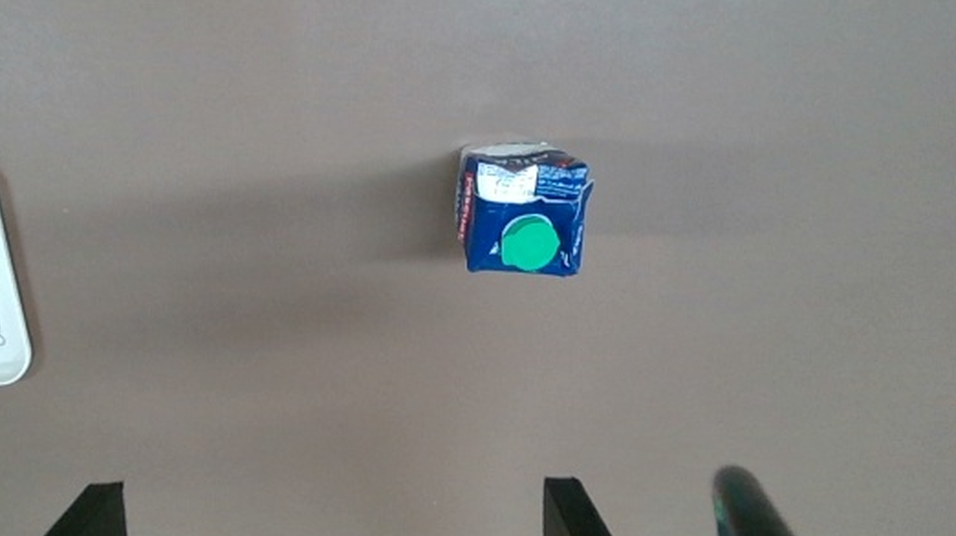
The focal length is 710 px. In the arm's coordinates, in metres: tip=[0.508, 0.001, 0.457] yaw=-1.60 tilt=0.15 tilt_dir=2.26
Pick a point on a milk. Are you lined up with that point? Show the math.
Milk: pixel (524, 214)
Spot straight below the gripper: (423, 189)
Gap right in the picture ≈ 0.071 m
Gap up in the picture ≈ 0.009 m (measured parallel to the ground, though from here the point appears below the landing spot)
Picture right, in the arm's axes = (cos(yaw), sin(yaw)) = (cos(-1.60), sin(-1.60)) = (-0.029, -1.000)
Picture up, in the arm's axes = (-sin(yaw), cos(yaw)) = (1.000, -0.029)
Move = gap right * picture right + gap up * picture up = 0.071 * (-0.029, -1.000) + 0.009 * (1.000, -0.029) = (0.007, -0.071) m
Goal = tip + move = (0.508, 0.001) + (0.007, -0.071) = (0.515, -0.070) m
Distance to move = sqrt(0.007^2 + (-0.071)^2) = 0.071 m
Lined up (within 0.02 m)? 0.071 >= 0.02, so no
